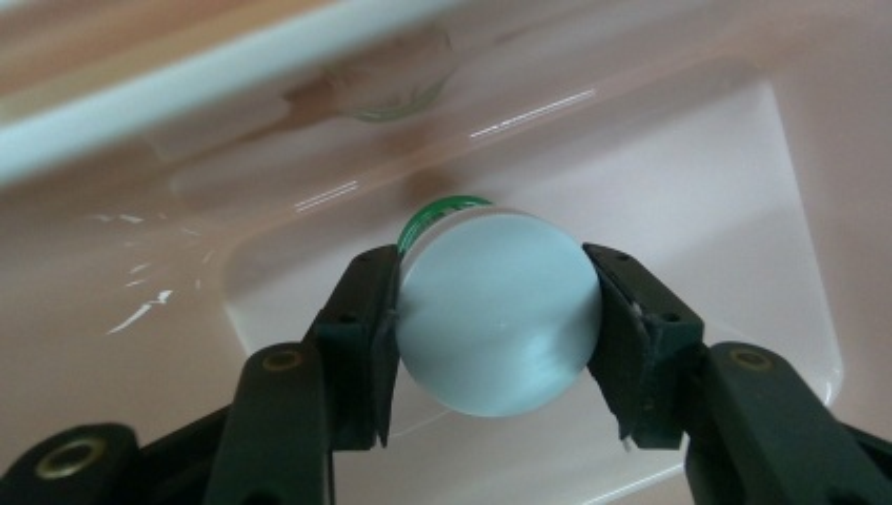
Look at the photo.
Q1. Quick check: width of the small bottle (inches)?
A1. 1.6

